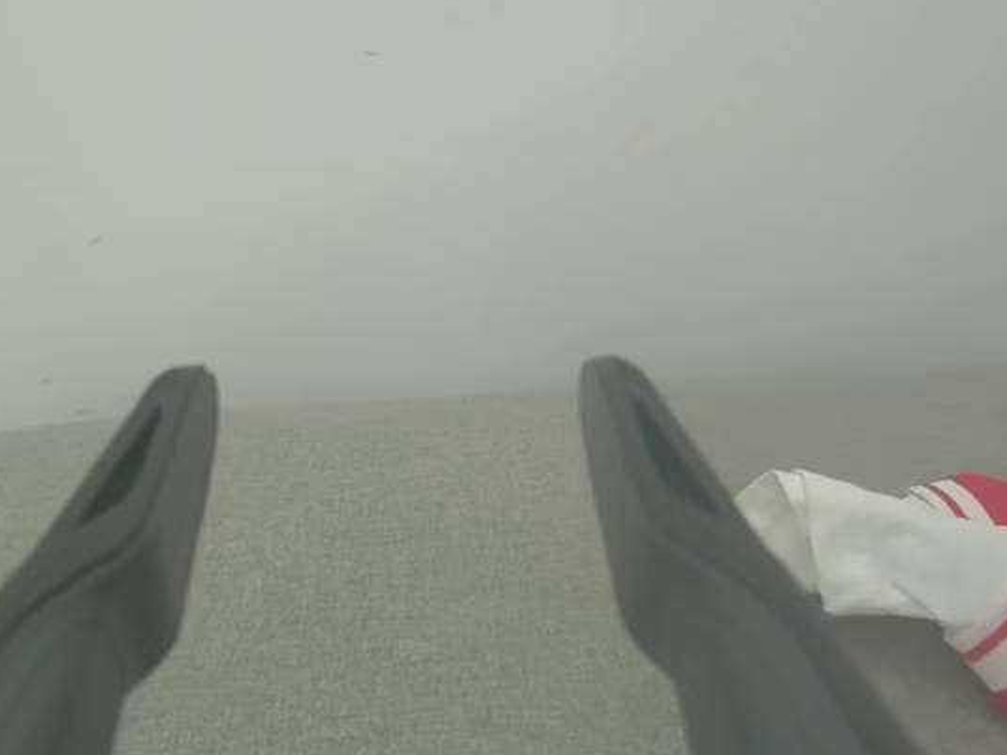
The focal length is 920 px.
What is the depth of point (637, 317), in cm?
66.4
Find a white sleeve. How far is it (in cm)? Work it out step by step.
Position in the image: (874, 552)
Edges: (870, 614), (900, 499)
Span in the image = sqrt((900 - 870)^2 + (614 - 499)^2) = 119 px
Actual span: about 3.6 cm
Distance from the camera = focal length * actual span / span in the image = 920 * 3.6 / 119 = 27.8 cm
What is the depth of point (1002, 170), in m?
0.623
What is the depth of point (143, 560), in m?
0.080
